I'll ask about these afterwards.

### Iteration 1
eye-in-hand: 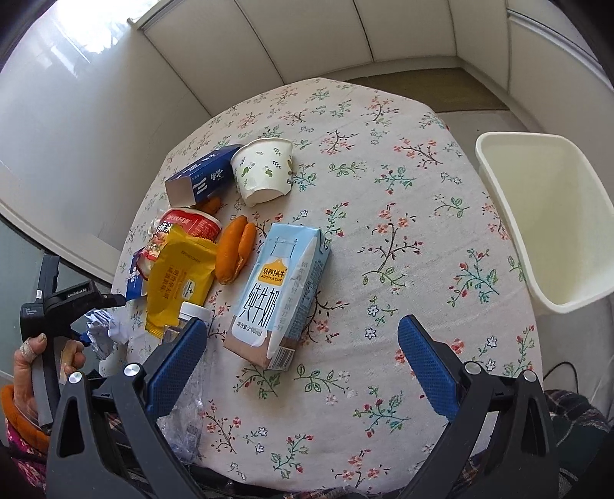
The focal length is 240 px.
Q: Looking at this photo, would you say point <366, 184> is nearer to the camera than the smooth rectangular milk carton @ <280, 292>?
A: No
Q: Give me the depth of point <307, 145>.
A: 29.9 centimeters
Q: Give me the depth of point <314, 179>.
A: 26.3 centimeters

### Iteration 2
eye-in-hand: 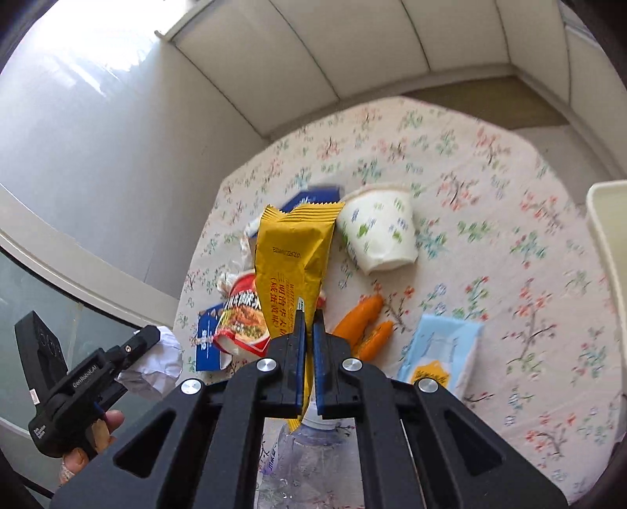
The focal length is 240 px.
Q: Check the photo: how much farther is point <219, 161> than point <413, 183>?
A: 48.5 centimeters
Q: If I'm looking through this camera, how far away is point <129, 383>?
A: 15.1 centimeters

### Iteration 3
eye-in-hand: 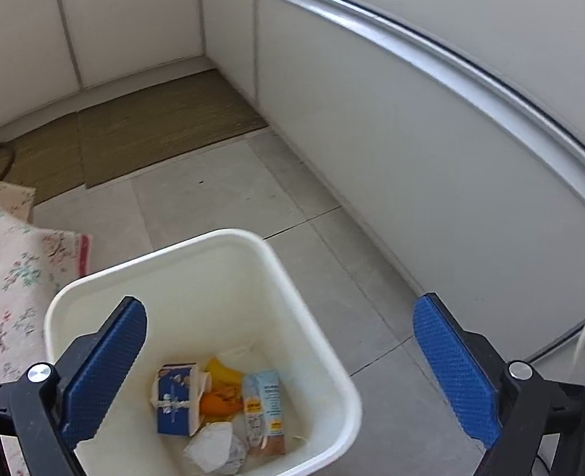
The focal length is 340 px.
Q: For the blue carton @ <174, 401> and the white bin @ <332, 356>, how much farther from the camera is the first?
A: 14.9 centimeters
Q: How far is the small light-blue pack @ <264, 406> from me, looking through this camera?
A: 40.4 centimeters
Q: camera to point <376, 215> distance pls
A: 52.0 centimeters
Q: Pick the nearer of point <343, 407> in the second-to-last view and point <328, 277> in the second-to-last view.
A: Point <343, 407> in the second-to-last view

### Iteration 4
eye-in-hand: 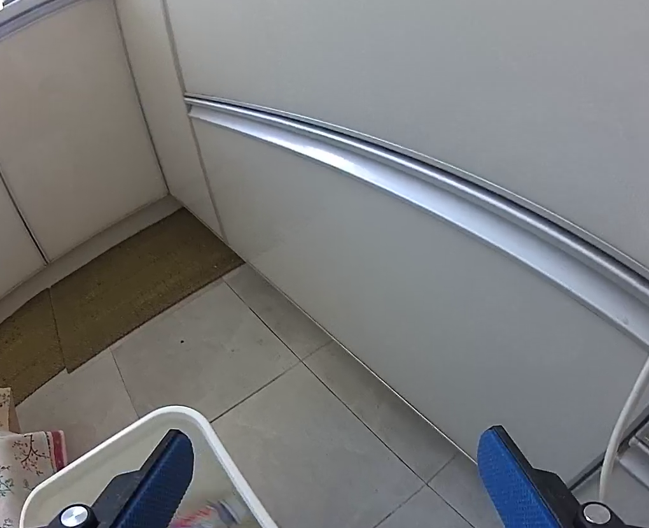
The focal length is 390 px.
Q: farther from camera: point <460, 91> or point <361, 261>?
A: Point <361, 261>

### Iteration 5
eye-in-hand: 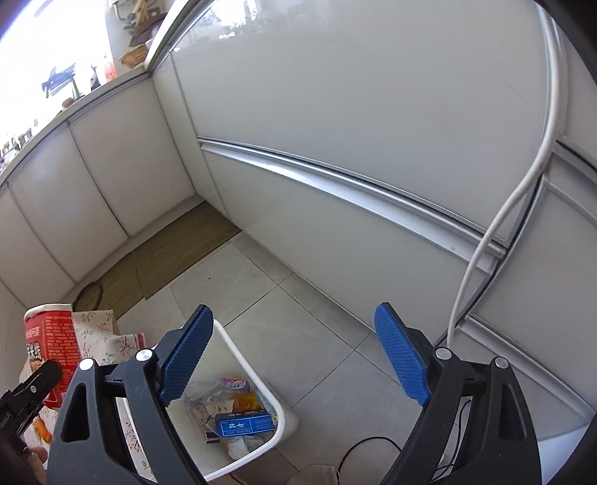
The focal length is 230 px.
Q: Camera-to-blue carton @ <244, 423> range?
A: 33.8 centimeters
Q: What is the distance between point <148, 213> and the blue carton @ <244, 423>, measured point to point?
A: 95.2 centimeters
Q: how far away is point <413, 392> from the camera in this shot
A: 6.2 centimeters
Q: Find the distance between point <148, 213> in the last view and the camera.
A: 90.7 centimeters
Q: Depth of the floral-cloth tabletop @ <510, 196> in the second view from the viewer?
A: 18.4 centimeters

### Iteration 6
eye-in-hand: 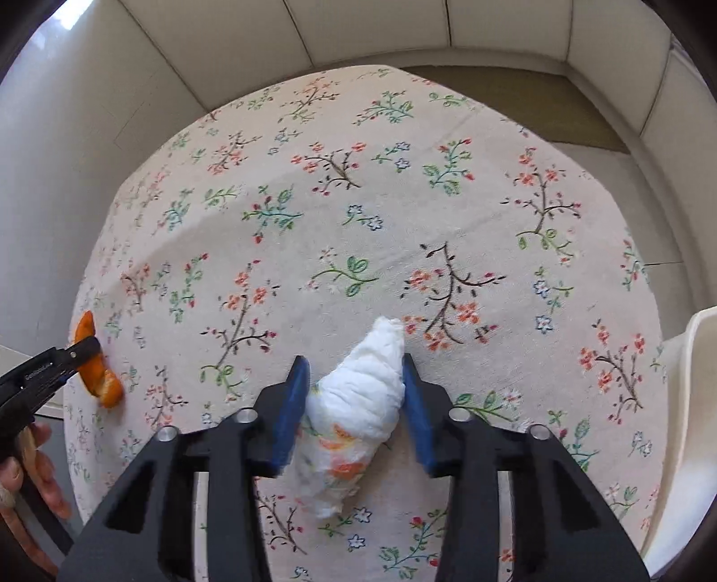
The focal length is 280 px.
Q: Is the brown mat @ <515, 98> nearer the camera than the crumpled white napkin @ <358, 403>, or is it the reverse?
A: The crumpled white napkin
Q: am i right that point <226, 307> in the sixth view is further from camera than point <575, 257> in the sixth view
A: Yes
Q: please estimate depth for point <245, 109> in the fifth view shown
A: 32.2 centimeters
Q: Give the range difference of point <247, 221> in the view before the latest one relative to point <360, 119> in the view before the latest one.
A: 45.9 centimeters
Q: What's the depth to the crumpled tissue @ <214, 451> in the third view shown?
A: 35.8 centimeters
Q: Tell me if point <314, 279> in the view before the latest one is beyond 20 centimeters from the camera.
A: Yes
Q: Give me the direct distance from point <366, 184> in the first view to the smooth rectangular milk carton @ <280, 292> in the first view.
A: 14.3 centimeters
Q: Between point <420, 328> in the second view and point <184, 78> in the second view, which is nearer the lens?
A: Point <420, 328> in the second view
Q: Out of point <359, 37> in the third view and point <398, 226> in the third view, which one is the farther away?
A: Point <398, 226> in the third view
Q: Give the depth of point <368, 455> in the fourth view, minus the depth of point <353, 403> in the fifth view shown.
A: 10.2 centimeters
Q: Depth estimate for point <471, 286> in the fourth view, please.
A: 28.7 centimeters
